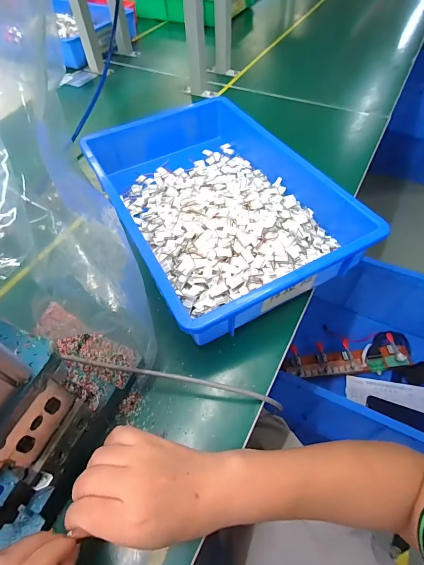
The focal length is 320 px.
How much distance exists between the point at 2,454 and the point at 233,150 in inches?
23.00

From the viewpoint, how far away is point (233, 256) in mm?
439

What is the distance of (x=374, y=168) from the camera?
1.65 m

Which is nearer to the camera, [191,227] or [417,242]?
[191,227]

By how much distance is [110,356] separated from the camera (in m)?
0.38

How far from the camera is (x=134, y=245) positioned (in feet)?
1.31

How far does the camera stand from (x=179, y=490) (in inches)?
10.41

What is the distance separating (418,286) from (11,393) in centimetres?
89.2

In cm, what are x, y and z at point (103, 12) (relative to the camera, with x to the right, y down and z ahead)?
(-28.7, -71.2, 85.5)

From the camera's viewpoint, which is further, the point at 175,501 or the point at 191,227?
the point at 191,227

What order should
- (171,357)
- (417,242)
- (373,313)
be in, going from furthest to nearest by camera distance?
(417,242) > (373,313) > (171,357)

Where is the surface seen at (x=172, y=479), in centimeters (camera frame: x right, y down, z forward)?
(-3.3, 16.3, 26.8)

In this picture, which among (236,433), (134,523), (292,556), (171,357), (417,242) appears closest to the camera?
(134,523)

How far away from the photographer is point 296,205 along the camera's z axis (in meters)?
0.51

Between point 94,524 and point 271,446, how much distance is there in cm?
31.5

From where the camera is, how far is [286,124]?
1.78 metres

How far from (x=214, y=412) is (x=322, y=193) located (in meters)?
0.34

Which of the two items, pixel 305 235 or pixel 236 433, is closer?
pixel 236 433

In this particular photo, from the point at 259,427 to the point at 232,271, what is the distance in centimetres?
25.6

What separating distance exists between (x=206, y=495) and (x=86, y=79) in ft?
3.34

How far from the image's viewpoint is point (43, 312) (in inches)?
16.92

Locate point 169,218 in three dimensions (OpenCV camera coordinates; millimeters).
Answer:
(-66, -99, 501)

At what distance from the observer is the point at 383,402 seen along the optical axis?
83.7cm
